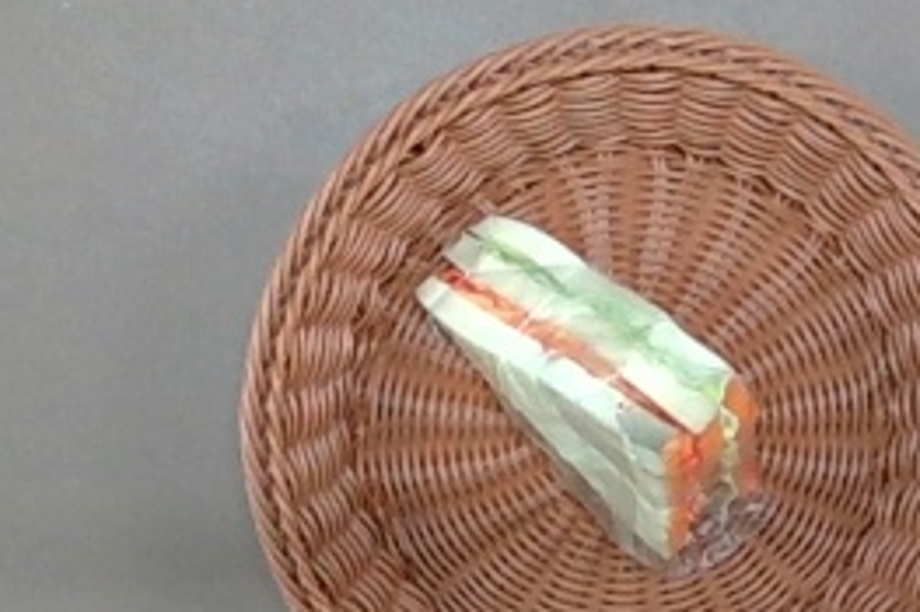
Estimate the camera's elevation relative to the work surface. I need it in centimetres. 56.3 cm
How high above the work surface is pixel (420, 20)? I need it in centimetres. 0.0 cm
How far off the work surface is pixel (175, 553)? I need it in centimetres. 0.0 cm
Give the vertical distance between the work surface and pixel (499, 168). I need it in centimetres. 1.8 cm
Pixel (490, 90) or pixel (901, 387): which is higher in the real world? pixel (490, 90)
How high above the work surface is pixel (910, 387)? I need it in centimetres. 2.4 cm
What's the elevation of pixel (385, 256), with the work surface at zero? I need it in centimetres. 2.3 cm
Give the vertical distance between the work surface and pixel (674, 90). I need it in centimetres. 4.0 cm
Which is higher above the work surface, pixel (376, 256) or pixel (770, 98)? pixel (770, 98)
